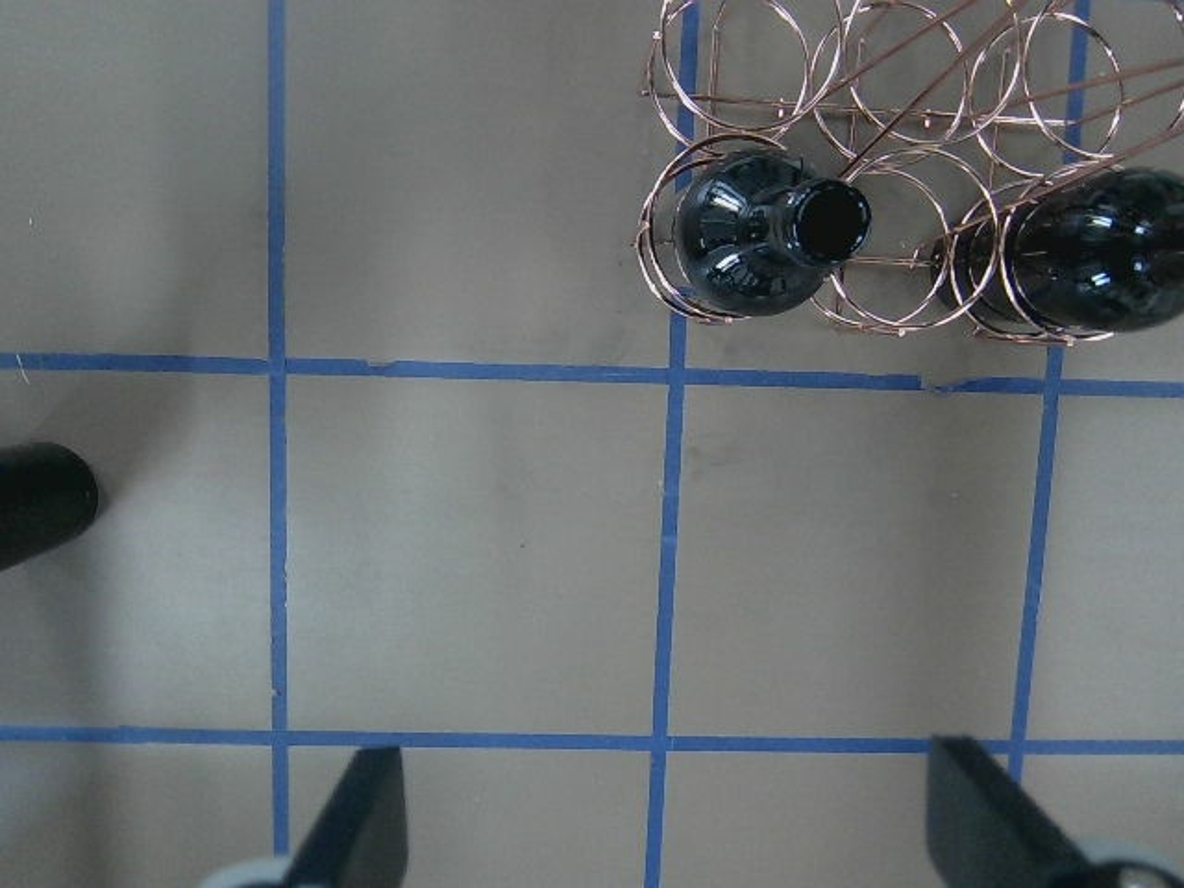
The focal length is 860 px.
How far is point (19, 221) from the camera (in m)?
0.507
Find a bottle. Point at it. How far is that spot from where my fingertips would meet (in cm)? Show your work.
Where the fingertips would meet: pixel (660, 760), depth ≈ 16.0 cm
Bottle: pixel (796, 232), depth ≈ 27.3 cm
Ahead = object depth - fingertip depth = 27.3 - 16.0 = 11.3 cm
Right of the fingertips ≈ 5.1 cm
Down from the fingertips ≈ -12.6 cm
Total distance = sqrt(ahead^2 + right^2 + down^2) = sqrt(11.3^2 + 5.1^2 + (-12.6)^2) = 17.7 cm
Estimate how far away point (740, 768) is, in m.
0.559
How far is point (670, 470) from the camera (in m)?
0.535
